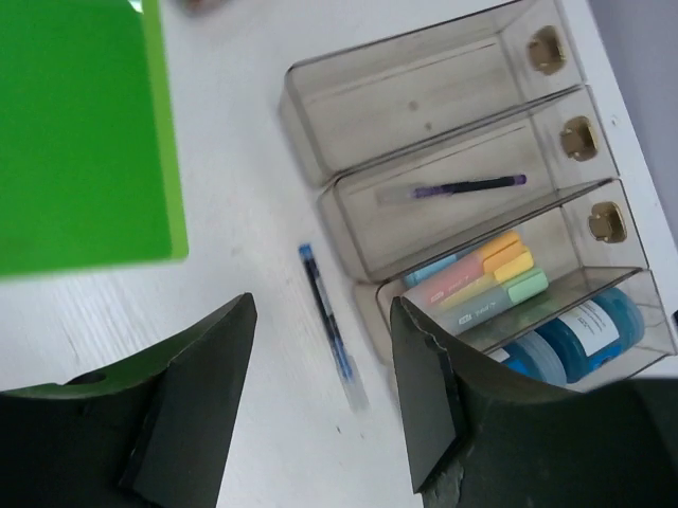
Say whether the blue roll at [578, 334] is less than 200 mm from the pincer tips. no
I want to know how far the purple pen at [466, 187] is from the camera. 361 mm
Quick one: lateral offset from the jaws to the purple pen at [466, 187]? 116 mm to the right
